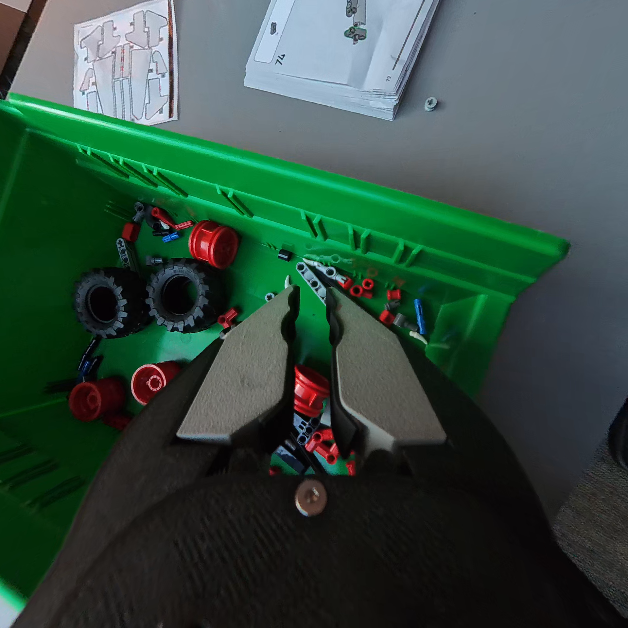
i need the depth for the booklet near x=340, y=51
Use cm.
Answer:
19.4 cm
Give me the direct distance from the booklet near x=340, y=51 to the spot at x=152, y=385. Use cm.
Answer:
28.8 cm
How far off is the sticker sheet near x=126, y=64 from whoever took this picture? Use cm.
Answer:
24.0 cm
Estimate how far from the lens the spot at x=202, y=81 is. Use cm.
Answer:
22.5 cm
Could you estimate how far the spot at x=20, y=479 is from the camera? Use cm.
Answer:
15.5 cm
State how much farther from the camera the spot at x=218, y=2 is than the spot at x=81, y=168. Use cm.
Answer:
3.8 cm
